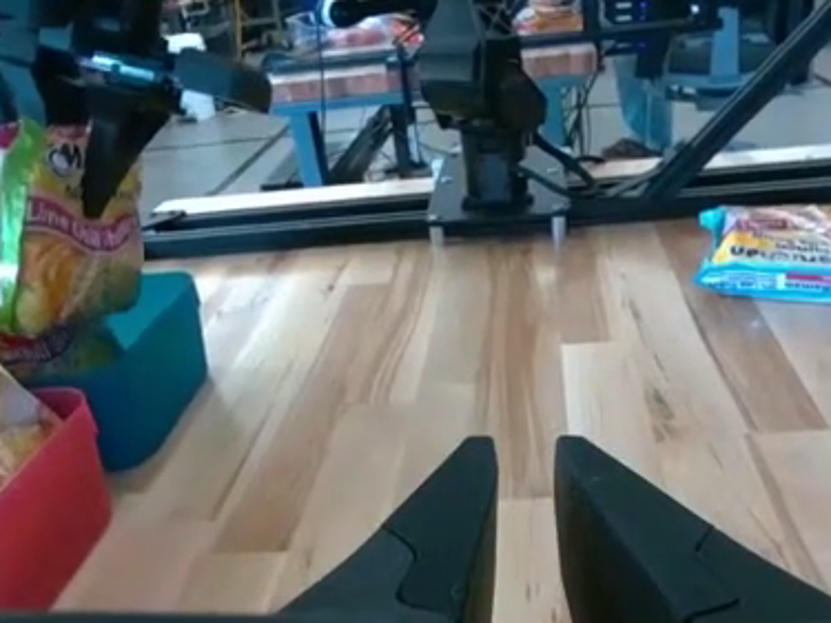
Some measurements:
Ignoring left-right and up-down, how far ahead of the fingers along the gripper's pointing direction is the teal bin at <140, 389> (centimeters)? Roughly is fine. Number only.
27
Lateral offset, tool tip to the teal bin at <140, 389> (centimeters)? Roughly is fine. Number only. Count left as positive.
19
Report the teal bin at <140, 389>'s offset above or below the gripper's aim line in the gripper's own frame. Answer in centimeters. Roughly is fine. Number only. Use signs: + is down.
10
